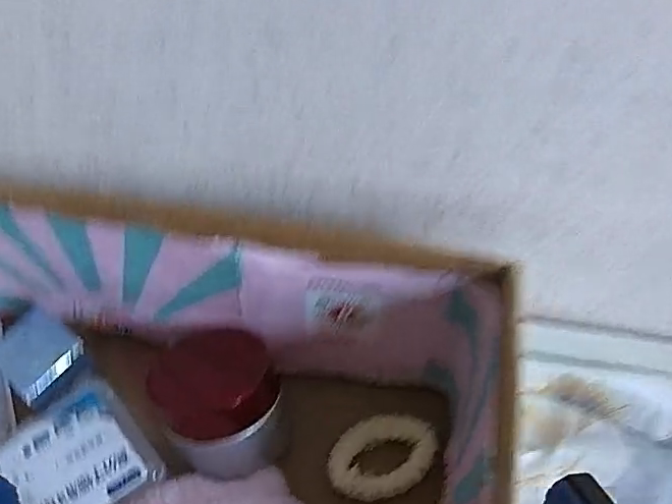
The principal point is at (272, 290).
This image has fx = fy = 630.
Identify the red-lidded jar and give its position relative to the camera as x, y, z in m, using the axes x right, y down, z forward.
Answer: (-0.025, 0.033, 0.242)
